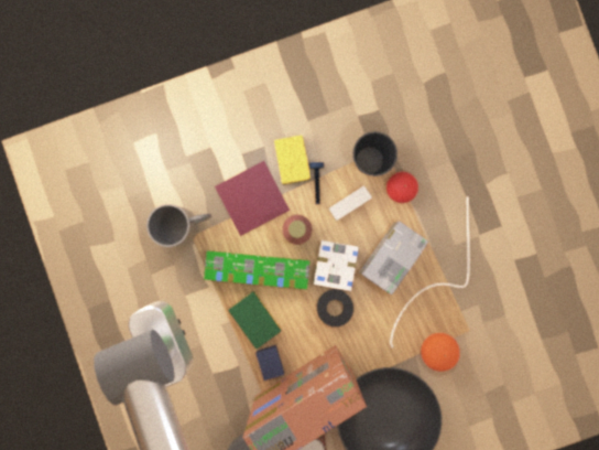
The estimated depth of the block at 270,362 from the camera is 4 ft.
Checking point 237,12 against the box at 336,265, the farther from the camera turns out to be point 237,12.
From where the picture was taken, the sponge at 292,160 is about 4 ft away.
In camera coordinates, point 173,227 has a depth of 4 ft.
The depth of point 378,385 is 4 ft.
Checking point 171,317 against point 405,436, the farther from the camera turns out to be point 405,436.
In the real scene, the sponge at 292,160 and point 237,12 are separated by 3 ft, point to point.
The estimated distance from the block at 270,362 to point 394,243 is 1 ft.
